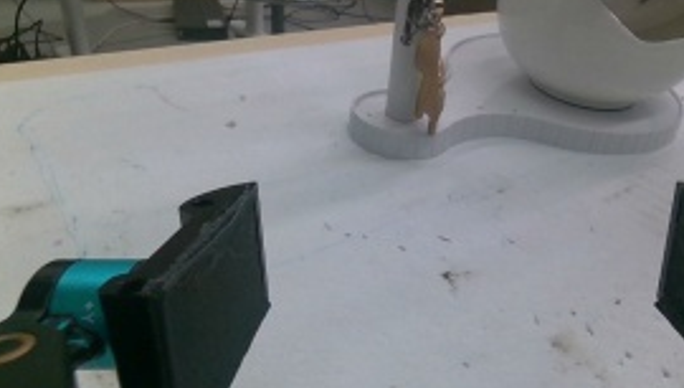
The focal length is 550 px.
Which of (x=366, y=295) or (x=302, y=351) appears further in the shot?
(x=366, y=295)

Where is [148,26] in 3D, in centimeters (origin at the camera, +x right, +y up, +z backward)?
(-71.7, 62.8, -219.8)

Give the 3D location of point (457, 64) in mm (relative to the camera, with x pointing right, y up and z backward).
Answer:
(82, 92, -386)

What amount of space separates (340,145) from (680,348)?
19.1 centimetres

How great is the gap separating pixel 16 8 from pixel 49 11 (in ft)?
0.401

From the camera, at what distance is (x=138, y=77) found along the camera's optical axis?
0.357 meters

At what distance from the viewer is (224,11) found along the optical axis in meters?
2.253

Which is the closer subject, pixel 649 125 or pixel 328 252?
pixel 328 252

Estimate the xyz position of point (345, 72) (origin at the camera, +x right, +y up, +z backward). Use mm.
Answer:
(4, 84, -389)

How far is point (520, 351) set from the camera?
19.2 centimetres

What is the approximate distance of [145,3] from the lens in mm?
2399

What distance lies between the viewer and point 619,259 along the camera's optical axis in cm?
23.7

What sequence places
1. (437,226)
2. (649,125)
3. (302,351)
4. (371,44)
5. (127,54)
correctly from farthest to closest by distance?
(371,44) → (127,54) → (649,125) → (437,226) → (302,351)

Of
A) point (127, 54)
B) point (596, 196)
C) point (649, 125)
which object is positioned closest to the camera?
point (596, 196)

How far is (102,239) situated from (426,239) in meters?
0.132

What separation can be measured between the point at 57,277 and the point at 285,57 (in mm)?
337

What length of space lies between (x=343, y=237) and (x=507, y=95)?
17.0 centimetres

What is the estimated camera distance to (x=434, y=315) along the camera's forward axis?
8.06 inches

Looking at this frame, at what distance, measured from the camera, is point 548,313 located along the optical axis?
0.208 m

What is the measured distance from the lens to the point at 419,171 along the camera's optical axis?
28.9 cm

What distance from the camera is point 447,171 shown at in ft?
0.954

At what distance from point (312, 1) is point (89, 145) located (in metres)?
0.876

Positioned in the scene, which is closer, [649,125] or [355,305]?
[355,305]
